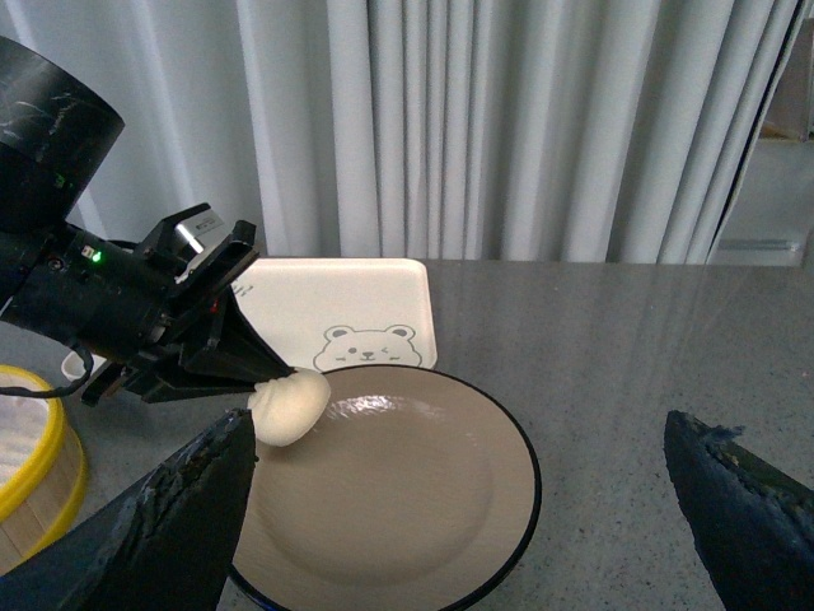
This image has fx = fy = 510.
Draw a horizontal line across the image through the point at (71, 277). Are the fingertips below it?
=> Yes.
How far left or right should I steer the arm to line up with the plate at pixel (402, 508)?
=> Left 1.2 centimeters.
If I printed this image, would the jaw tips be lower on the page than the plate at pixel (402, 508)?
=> No.
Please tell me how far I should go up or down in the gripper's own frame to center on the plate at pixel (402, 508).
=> Down 22.7 centimeters.
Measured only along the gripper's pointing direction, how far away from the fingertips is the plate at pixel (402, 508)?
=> 16.2 centimeters.
